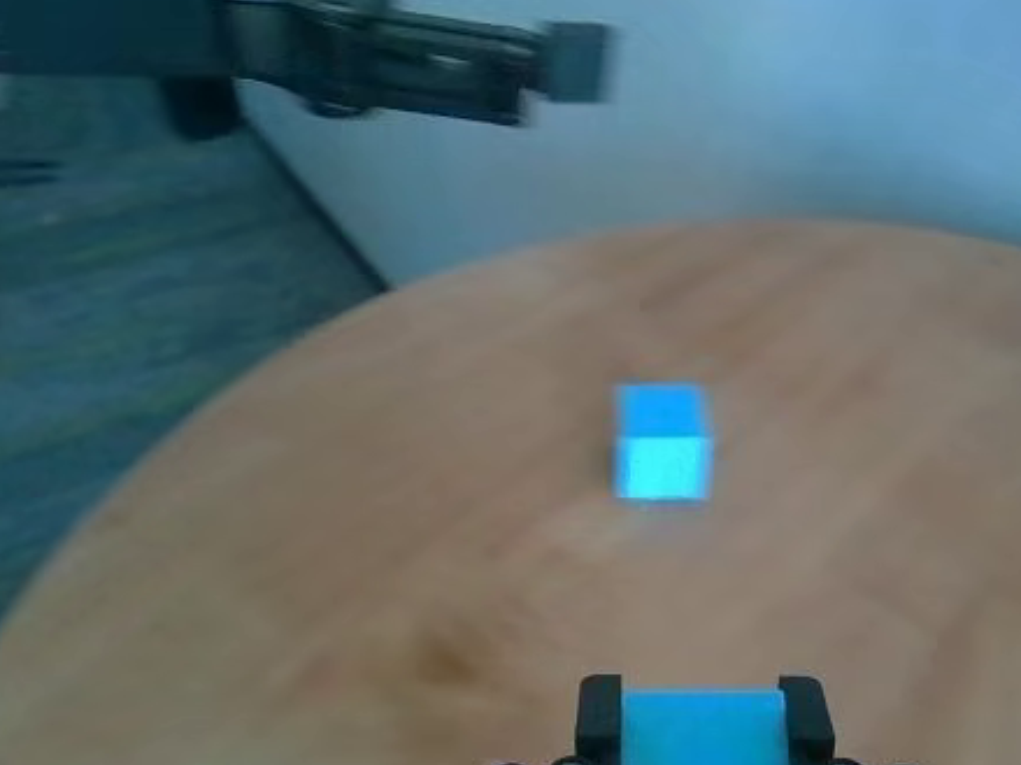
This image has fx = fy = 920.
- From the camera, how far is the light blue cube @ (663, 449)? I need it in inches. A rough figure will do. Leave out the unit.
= 13
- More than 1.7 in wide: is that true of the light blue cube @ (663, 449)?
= No
